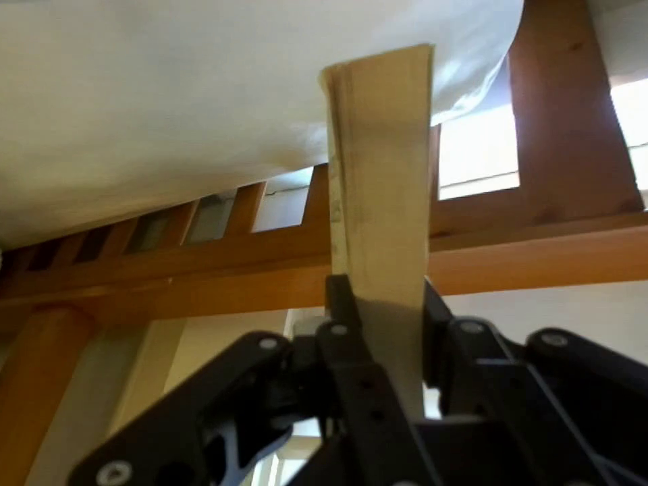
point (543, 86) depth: 0.424 m.
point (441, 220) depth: 0.398 m.
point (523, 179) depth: 0.384 m.
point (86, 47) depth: 0.383 m.
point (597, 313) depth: 0.429 m.
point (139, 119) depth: 0.437 m.
